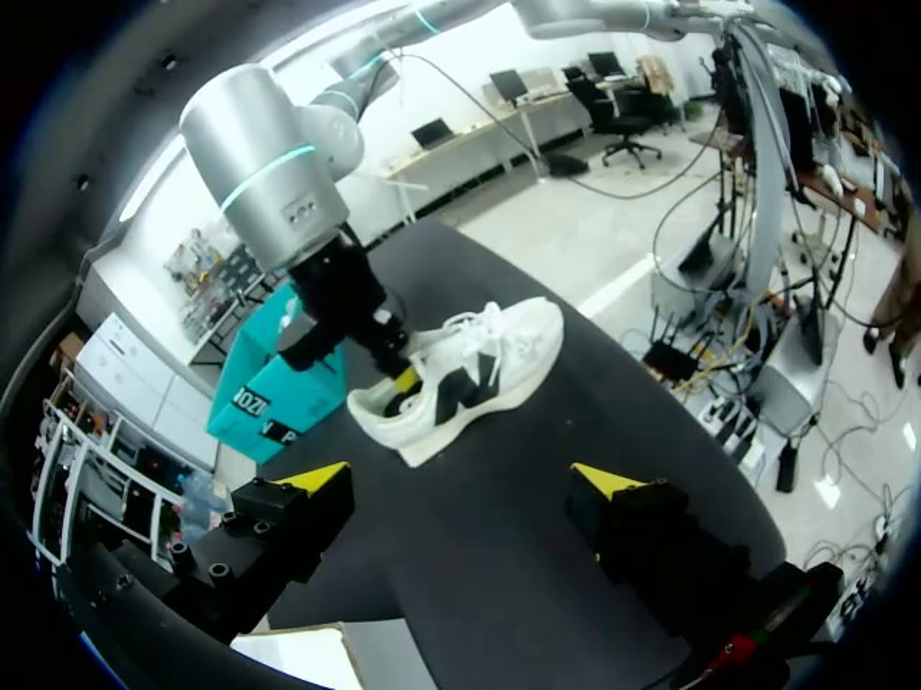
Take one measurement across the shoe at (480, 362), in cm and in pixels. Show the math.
Physical size ≈ 27.9 cm
Edges: (365, 432), (561, 314)
Apparent size = sqrt((561 - 365)^2 + (432 - 314)^2) = 229 px
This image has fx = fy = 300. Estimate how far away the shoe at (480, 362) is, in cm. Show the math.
Depth = focal length * physical size / apparent size = 300 * 27.9 / 229 = 36.6 cm
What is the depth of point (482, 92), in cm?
240.7
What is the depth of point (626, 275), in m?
1.42
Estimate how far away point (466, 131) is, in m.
2.22
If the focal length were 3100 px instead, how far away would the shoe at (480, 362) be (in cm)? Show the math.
Depth = focal length * physical size / apparent size = 3100 * 27.9 / 229 = 377.7 cm
